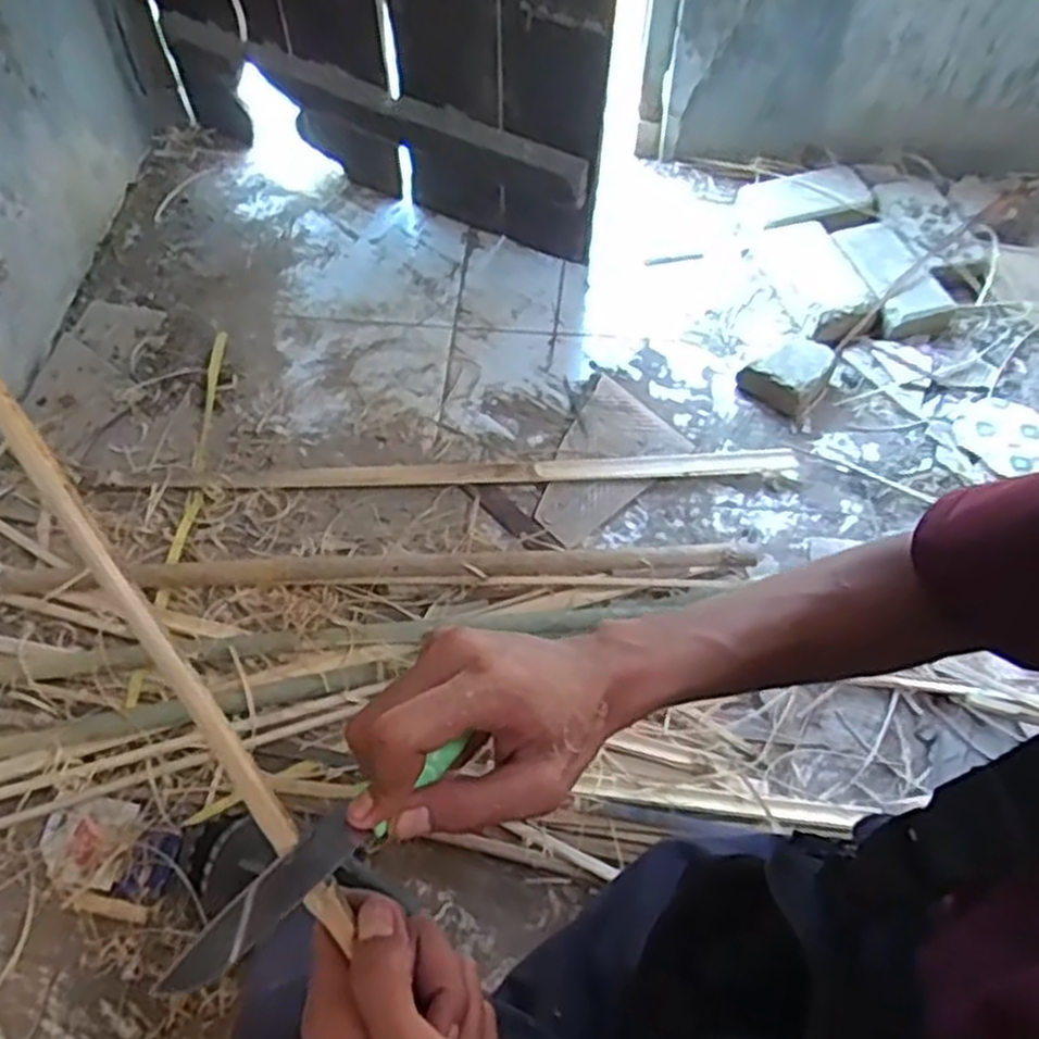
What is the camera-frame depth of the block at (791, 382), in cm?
127.3
